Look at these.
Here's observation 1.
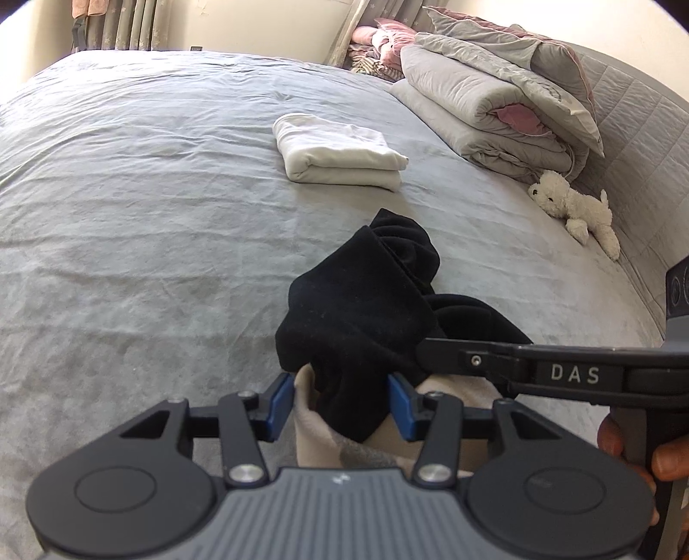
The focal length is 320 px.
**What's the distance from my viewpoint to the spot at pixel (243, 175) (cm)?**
38.0

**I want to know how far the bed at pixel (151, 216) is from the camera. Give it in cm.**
29.1

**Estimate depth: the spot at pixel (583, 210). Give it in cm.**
64.4

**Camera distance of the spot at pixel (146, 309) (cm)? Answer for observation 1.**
22.5

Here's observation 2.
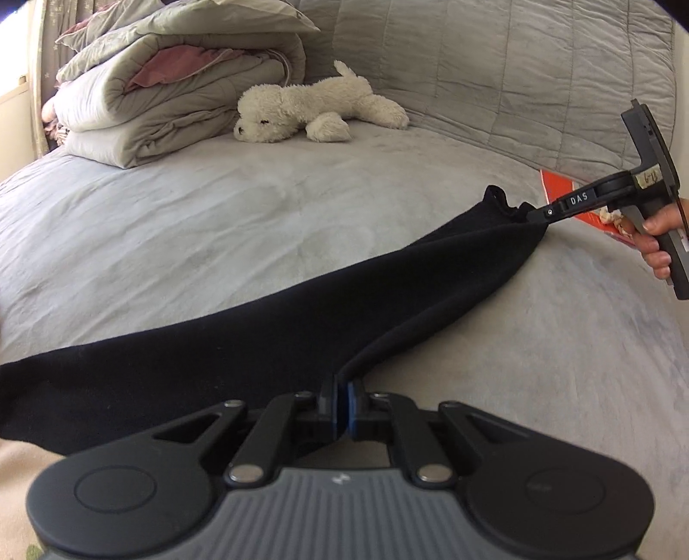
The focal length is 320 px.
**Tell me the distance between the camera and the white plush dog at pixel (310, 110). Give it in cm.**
48.2

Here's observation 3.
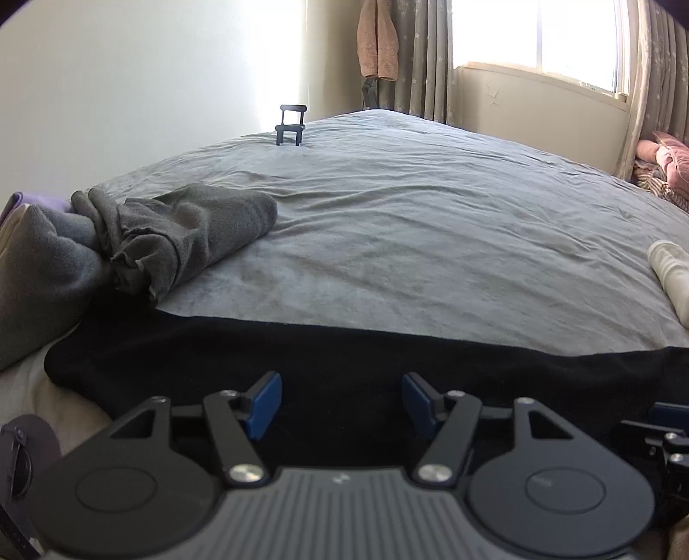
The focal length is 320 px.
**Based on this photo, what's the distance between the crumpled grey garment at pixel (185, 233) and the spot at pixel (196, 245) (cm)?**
1.7

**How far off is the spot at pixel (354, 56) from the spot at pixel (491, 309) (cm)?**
250.9

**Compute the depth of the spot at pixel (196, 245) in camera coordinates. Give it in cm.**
23.2

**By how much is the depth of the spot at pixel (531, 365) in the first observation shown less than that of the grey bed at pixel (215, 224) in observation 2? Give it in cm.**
18.1

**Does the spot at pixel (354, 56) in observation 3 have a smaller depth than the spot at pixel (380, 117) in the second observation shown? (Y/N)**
N.

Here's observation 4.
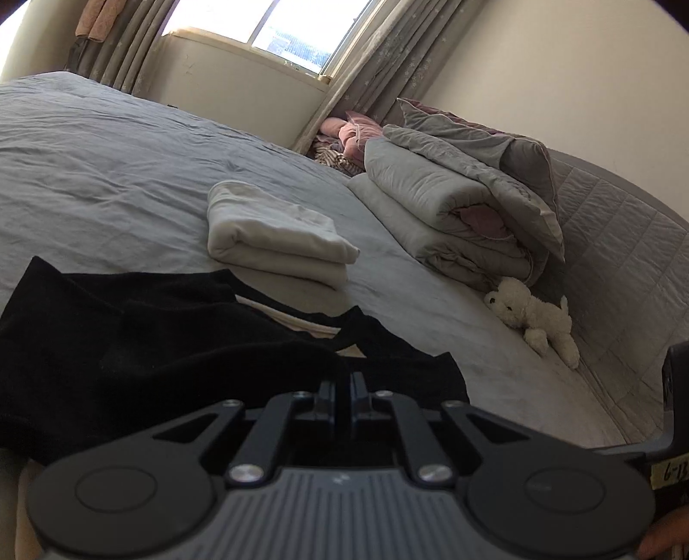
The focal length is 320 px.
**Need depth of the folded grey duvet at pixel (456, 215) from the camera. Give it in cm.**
73.6

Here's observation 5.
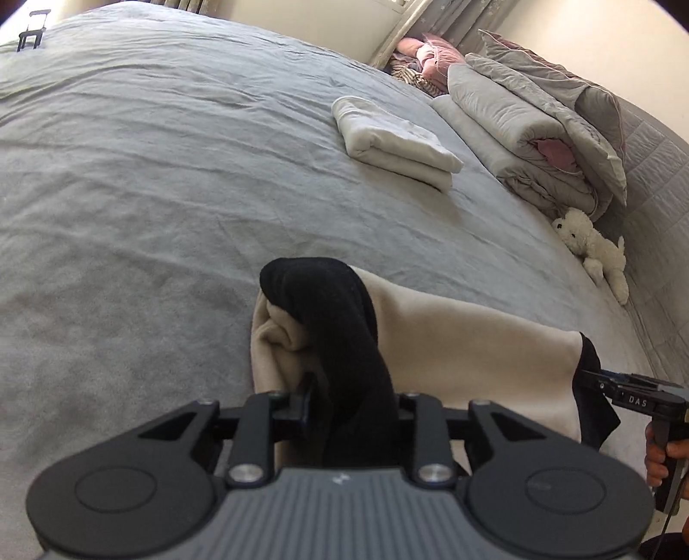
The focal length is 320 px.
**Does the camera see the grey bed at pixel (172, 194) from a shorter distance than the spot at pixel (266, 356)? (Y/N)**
N.

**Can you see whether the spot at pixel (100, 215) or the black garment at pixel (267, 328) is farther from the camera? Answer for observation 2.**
spot at pixel (100, 215)

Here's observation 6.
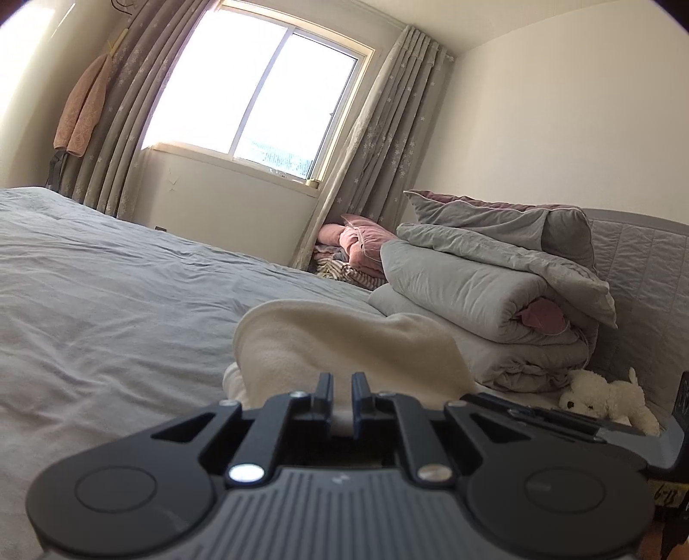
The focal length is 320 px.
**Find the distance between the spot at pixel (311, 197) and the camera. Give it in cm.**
224.0

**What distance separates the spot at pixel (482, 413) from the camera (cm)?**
8.6

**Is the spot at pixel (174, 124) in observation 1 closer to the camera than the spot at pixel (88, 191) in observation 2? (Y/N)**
N.

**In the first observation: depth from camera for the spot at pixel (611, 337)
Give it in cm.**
42.7

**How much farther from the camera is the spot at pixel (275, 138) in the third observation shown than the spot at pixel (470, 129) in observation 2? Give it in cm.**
29.1

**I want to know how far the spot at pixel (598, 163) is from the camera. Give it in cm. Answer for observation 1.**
75.1

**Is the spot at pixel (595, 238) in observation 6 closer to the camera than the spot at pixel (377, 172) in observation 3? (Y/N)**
N.

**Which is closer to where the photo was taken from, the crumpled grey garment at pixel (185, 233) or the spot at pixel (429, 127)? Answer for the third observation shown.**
crumpled grey garment at pixel (185, 233)

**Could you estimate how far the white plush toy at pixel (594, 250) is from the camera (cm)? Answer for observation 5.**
65.1

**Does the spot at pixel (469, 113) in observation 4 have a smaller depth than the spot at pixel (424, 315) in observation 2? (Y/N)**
N.

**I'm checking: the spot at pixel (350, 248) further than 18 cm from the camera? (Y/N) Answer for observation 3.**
Y.

